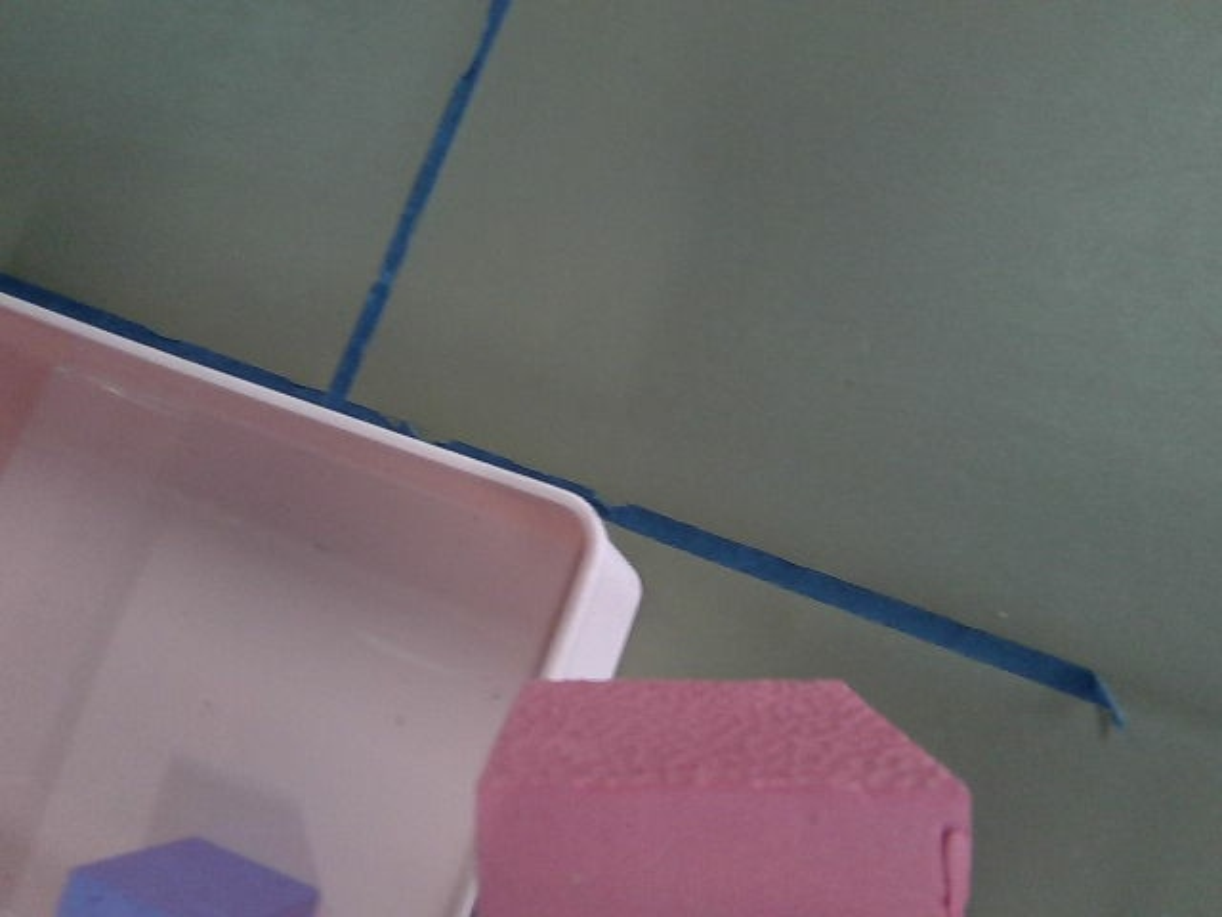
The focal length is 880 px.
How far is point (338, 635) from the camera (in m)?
0.352
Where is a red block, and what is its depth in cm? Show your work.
Pixel: (726, 805)
Edge pixels: (480, 798), (969, 798)
Size in pixels = 969 − 480 = 489 px
Real size ≈ 4.2 cm
Distance from the camera = focal length × real size ÷ size in pixels = 880 × 4.2 ÷ 489 = 7.6 cm
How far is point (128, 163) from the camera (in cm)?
44.1
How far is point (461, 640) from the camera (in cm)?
33.9
